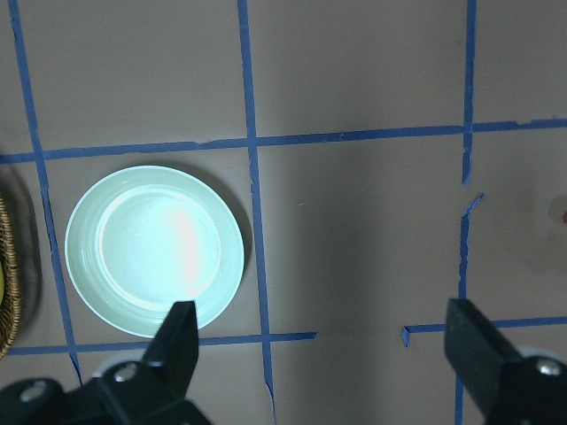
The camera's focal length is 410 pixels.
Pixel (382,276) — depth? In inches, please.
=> 19
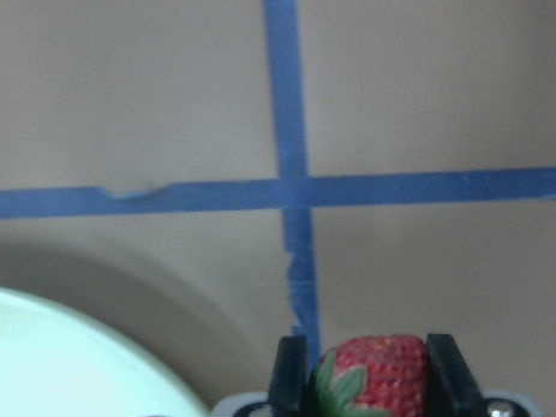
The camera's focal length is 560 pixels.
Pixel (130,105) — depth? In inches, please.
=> 7
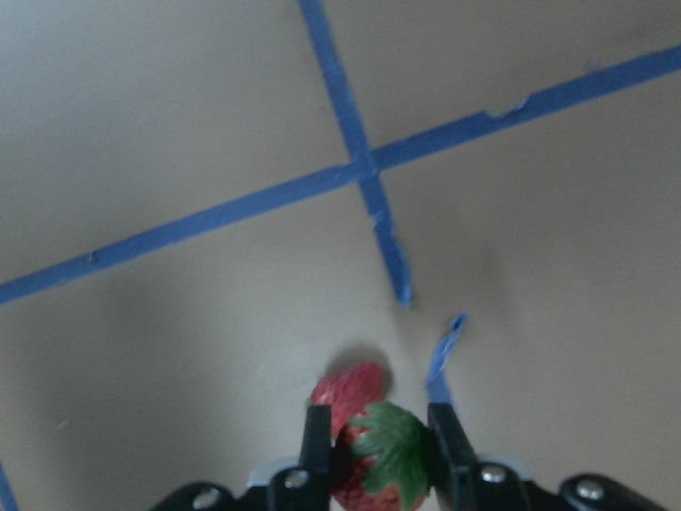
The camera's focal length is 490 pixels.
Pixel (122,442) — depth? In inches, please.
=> 10
